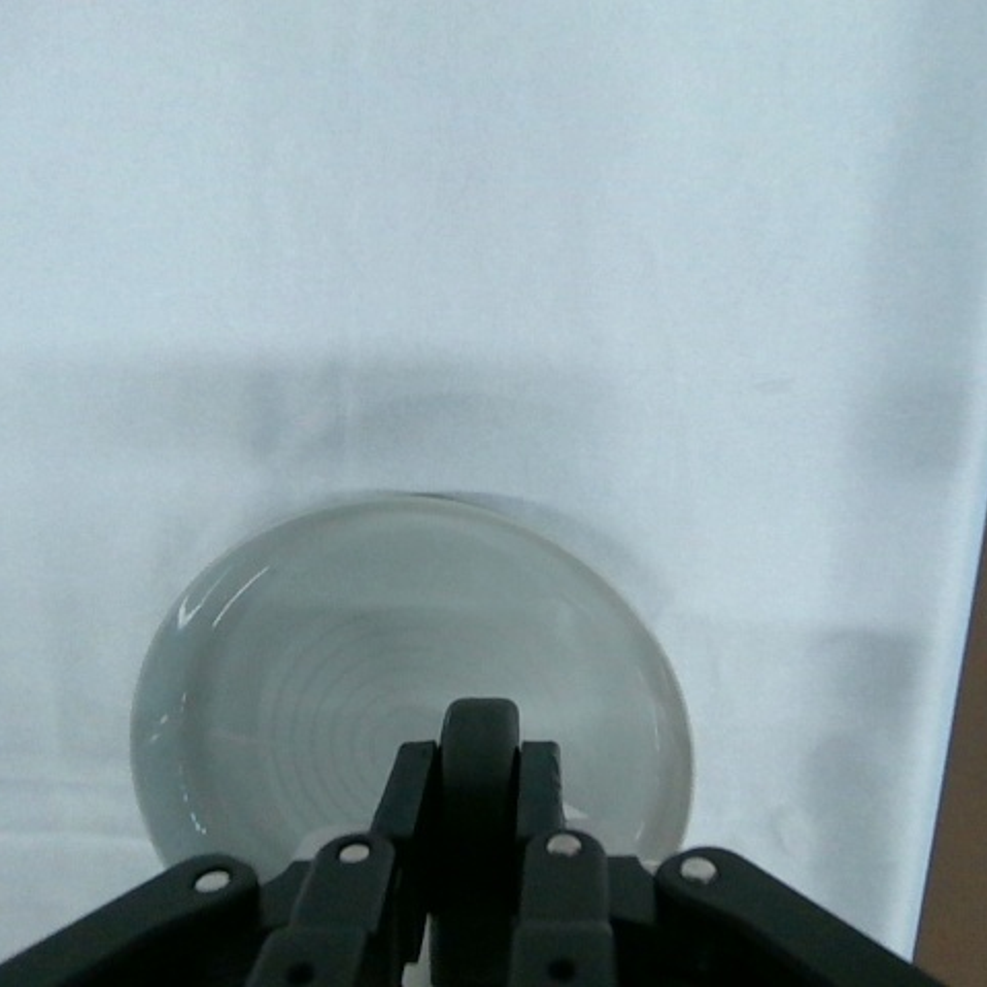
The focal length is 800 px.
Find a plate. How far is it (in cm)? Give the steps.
Pixel: (279, 701)
Edges: (134, 693), (673, 670)
Apparent size = sqrt((673 - 134)^2 + (693 - 670)^2) = 539 px
Real size: about 18.4 cm
Distance from the camera = focal length * real size / apparent size = 800 * 18.4 / 539 = 27.3 cm
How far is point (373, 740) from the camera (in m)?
0.275
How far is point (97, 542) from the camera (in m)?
0.272
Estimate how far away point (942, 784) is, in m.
0.273
